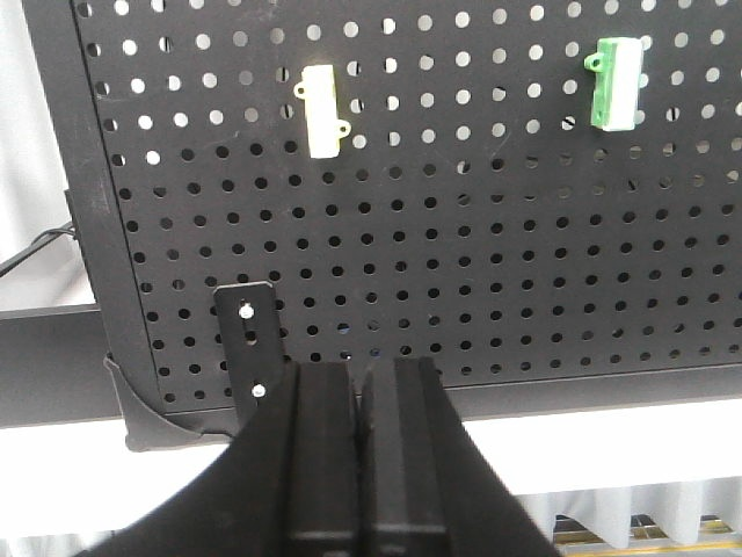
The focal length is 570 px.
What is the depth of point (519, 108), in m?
0.261
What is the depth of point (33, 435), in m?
0.343
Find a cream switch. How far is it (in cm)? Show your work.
Location: (321, 109)
Endpoints: (311, 66), (334, 157)
Size in pixels = √((334 − 311)² + (157 − 66)²) = 94 px
Physical size ≈ 3.9 cm
Depth = focal length × physical size ÷ size in pixels = 570 × 3.9 ÷ 94 = 23.6 cm
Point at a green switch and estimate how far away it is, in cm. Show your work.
Location: (615, 85)
Endpoints: (613, 37), (613, 131)
Size in pixels = 131 − 37 = 94 px
Physical size ≈ 3.8 cm
Depth = focal length × physical size ÷ size in pixels = 570 × 3.8 ÷ 94 = 23.0 cm
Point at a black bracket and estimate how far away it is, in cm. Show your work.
Location: (249, 348)
Endpoints: (226, 357), (283, 346)
Size in pixels = √((283 − 226)² + (357 − 346)²) = 58 px
Physical size ≈ 3.0 cm
Depth = focal length × physical size ÷ size in pixels = 570 × 3.0 ÷ 58 = 29.5 cm
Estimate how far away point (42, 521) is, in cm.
30.3
